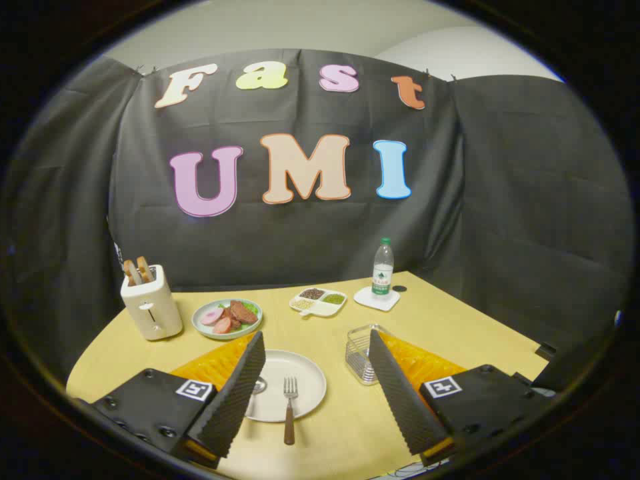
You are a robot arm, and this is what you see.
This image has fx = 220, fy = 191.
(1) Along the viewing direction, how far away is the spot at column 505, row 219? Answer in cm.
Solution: Roughly 67.8cm.
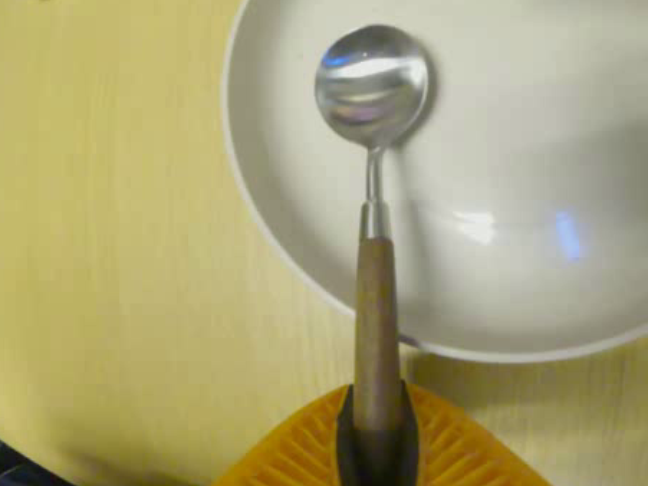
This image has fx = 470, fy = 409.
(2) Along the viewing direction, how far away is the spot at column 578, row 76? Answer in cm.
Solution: Roughly 14.7cm.
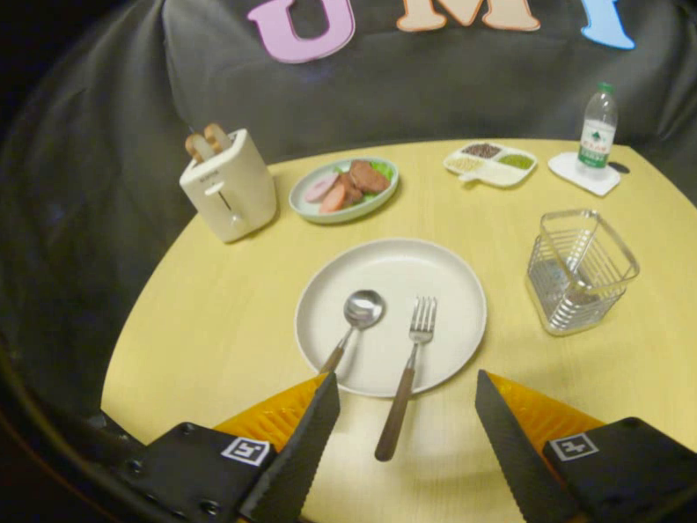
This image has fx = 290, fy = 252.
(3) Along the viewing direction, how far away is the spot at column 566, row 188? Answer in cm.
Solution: Roughly 39.2cm.
